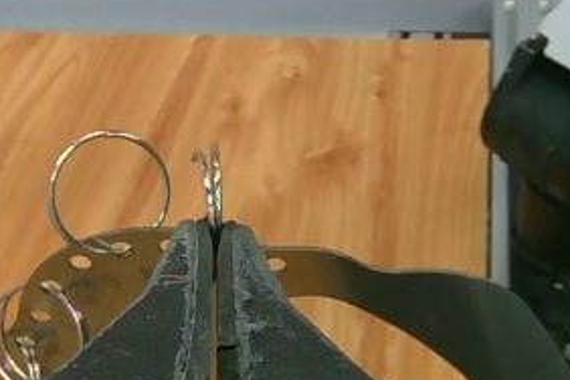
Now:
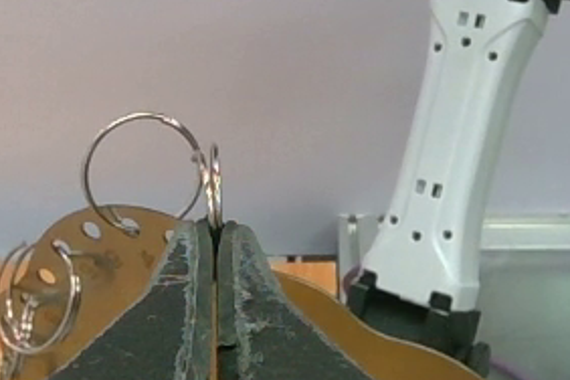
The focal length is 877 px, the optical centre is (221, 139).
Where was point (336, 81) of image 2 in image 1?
out of view
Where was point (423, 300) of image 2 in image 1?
out of view
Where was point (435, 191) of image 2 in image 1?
out of view
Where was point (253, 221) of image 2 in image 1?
out of view
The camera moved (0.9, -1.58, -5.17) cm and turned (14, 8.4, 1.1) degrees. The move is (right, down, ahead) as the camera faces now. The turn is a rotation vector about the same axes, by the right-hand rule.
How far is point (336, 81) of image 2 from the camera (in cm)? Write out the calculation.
In image 1: out of view, so can't triangulate
Estimated depth: about 81.6 cm
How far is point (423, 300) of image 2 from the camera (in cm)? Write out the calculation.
In image 1: out of view, so can't triangulate
Estimated depth: about 52.0 cm
